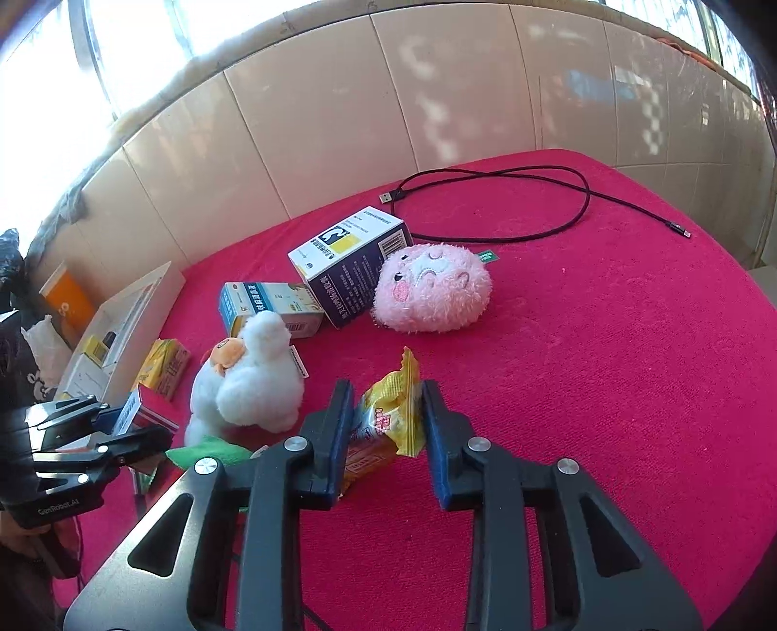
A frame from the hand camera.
Operator: In the camera's frame, what displacement brings the pink plush seen at (430, 288) to where the snack packet seen at (387, 428) is? Give left/right, up/down and forward/back. A rough figure will do.
Robot: 2 centimeters to the left; 5 centimeters down; 7 centimeters back.
Operator: Would a finger opening of 20 centimeters be too small for the pink plush?
Robot: No.
